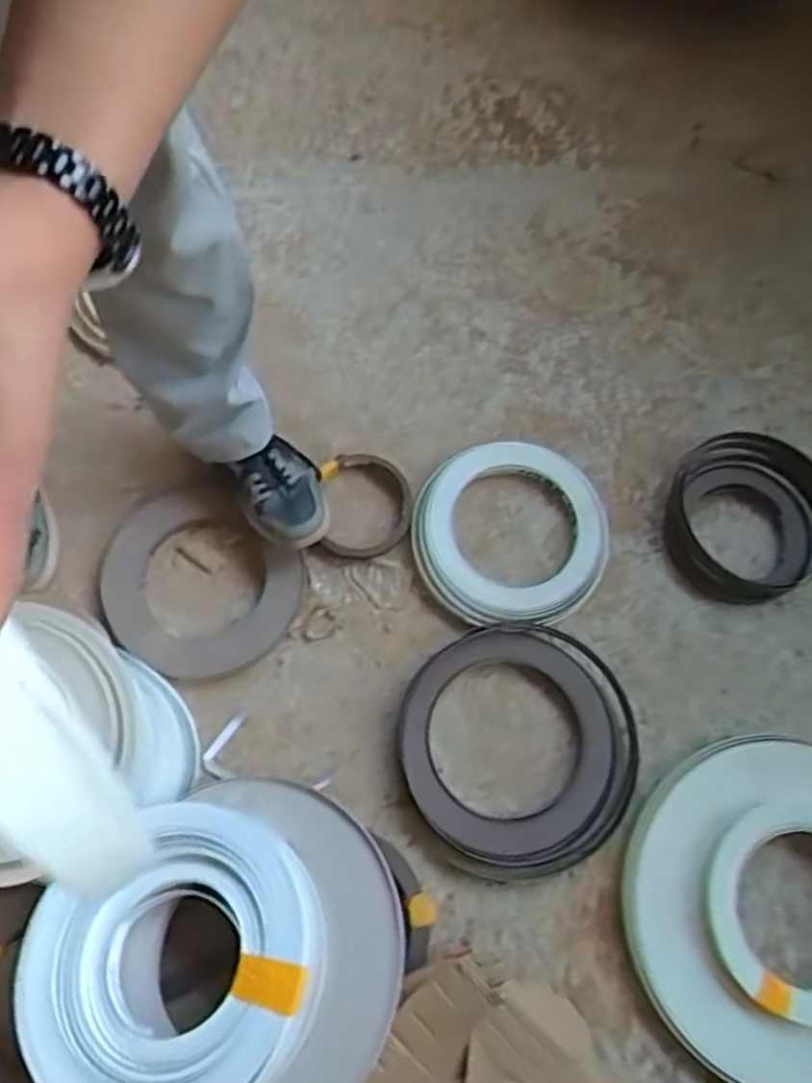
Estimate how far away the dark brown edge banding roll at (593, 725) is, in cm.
92.7
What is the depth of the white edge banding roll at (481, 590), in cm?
101.0
